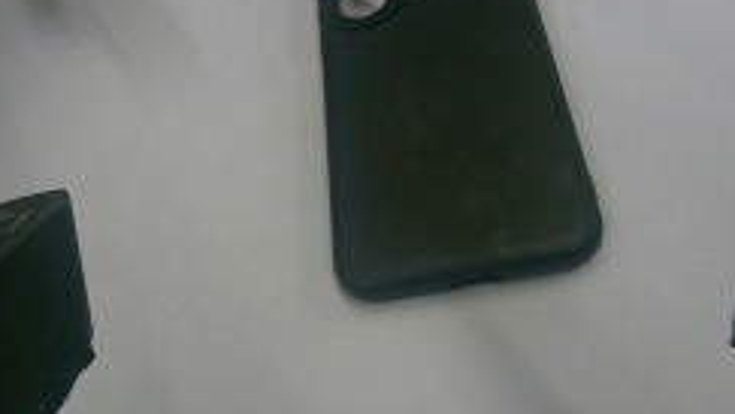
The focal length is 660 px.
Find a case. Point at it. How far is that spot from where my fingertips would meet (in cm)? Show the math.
Where the fingertips would meet: pixel (416, 261), depth: about 11.2 cm
Case: pixel (452, 104), depth: about 21.0 cm
Ahead = object depth - fingertip depth = 21.0 - 11.2 = 9.8 cm
Right of the fingertips: about 1.9 cm
Down from the fingertips: about -4.4 cm
Straight-line distance = sqrt(ahead^2 + right^2 + down^2) = sqrt(9.8^2 + 1.9^2 + (-4.4)^2) = 10.9 cm
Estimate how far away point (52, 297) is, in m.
0.078
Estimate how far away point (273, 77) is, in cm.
24.9
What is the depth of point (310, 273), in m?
0.204
